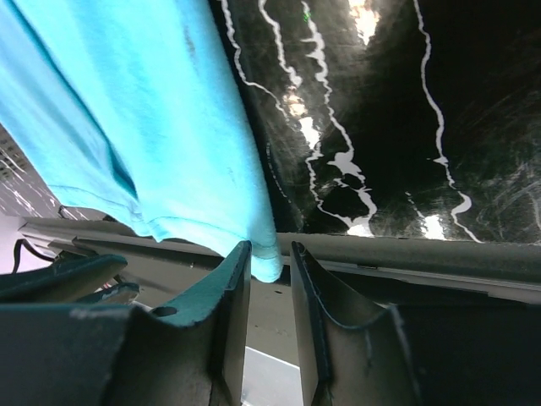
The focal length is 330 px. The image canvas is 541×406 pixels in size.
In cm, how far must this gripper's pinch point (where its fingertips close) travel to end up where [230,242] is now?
2.7

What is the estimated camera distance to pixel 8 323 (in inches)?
1.32

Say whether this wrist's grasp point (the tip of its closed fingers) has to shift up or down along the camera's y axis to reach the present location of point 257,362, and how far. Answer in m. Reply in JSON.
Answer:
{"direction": "down", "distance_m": 0.147}

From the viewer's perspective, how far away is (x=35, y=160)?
0.776 feet

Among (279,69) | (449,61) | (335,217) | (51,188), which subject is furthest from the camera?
(51,188)

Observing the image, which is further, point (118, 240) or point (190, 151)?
point (118, 240)

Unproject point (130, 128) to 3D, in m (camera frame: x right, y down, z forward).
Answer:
(-0.064, -0.035, 0.148)

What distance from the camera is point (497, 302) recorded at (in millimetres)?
127

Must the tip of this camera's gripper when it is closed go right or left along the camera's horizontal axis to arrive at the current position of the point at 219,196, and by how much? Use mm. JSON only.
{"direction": "left", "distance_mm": 22}

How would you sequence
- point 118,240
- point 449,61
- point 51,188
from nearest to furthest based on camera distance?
point 449,61 < point 51,188 < point 118,240

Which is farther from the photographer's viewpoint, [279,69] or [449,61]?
[279,69]

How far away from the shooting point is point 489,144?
80 millimetres

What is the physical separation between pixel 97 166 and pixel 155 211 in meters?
0.048

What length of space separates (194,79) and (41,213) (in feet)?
1.400

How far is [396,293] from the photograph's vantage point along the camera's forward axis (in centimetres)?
15.3

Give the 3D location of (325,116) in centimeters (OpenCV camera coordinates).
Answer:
(1.5, -2.7, 9.9)

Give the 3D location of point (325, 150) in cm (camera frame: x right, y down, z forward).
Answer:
(1.7, -1.8, 10.8)

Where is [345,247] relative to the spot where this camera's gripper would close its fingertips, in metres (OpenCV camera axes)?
(0.038, 0.001, 0.017)

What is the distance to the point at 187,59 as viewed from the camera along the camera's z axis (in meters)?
0.104

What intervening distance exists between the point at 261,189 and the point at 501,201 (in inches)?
3.12

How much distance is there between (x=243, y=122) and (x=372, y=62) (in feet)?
0.158

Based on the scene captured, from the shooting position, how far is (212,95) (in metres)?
0.109

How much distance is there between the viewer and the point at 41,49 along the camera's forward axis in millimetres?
145

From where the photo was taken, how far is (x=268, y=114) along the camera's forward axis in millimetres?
110

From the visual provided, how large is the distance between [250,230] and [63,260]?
442mm

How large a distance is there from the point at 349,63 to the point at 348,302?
60 mm

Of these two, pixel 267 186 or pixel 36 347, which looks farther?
pixel 267 186
